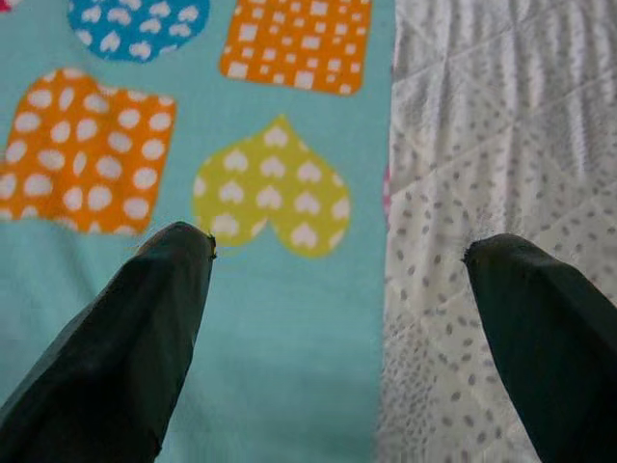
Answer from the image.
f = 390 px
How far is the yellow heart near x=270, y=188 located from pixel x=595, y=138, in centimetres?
31.8 cm
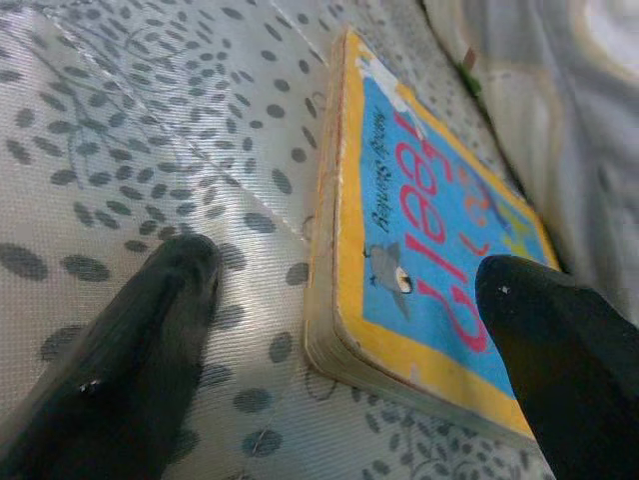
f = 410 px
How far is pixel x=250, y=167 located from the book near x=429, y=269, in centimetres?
6.7 cm
